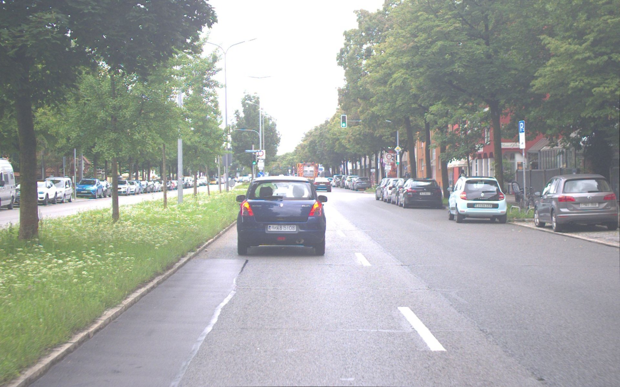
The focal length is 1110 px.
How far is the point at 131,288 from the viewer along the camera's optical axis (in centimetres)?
1280

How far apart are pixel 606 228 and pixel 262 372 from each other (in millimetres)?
23786

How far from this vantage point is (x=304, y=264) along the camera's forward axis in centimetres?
1842

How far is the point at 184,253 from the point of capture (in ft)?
58.2

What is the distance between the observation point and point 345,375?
8296 millimetres

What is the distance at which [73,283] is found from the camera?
1192cm

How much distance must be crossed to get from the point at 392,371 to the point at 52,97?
13680 millimetres

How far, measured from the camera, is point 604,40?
148 ft

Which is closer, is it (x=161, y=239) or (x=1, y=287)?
(x=1, y=287)

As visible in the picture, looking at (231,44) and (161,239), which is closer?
(161,239)

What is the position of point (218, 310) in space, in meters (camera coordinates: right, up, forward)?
(-1.00, -1.35, 12.37)

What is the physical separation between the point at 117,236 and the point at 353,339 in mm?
9417

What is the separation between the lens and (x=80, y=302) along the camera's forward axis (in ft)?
35.7

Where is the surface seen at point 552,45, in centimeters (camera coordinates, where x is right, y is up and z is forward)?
(1040, 608, 4702)

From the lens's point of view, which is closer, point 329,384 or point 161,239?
point 329,384

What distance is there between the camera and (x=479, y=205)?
3607cm

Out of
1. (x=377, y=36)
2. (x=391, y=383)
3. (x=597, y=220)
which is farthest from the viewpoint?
(x=377, y=36)

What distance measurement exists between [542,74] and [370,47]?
28.3m

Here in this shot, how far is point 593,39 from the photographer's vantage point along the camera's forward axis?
38.7 meters

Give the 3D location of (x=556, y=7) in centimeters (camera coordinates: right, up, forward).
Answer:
(925, 672, 4119)

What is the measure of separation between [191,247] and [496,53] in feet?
88.5

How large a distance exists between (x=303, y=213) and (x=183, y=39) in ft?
12.3

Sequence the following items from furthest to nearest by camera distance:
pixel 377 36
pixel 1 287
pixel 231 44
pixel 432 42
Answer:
pixel 377 36 → pixel 231 44 → pixel 432 42 → pixel 1 287
